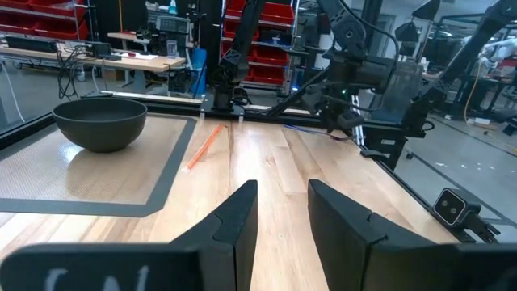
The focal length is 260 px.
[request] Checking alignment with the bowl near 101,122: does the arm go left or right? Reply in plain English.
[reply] To reach the bowl near 101,122, the hand has to go left.
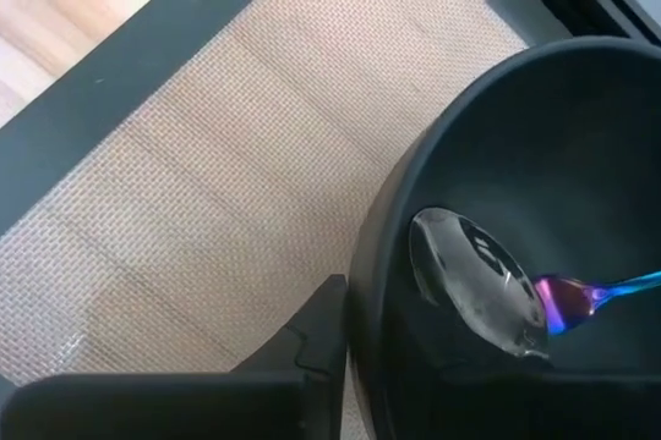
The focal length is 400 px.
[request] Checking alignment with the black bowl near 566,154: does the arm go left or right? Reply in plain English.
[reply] To reach the black bowl near 566,154, the hand has to go right.
